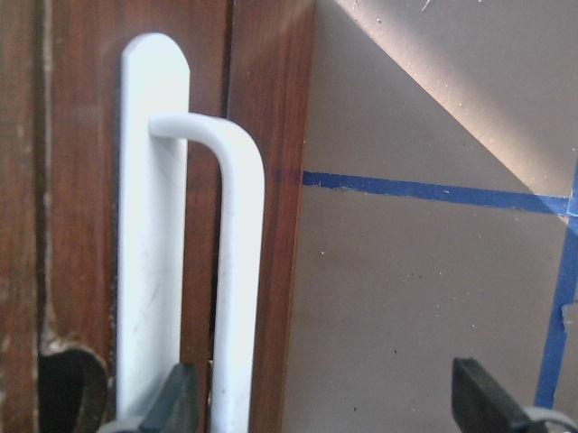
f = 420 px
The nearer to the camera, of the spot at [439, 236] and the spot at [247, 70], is the spot at [247, 70].
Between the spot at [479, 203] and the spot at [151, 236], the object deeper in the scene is the spot at [479, 203].
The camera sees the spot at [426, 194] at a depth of 25.1 centimeters.
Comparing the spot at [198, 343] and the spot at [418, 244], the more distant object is the spot at [418, 244].
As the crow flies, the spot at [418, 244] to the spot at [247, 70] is 14.7 centimeters.
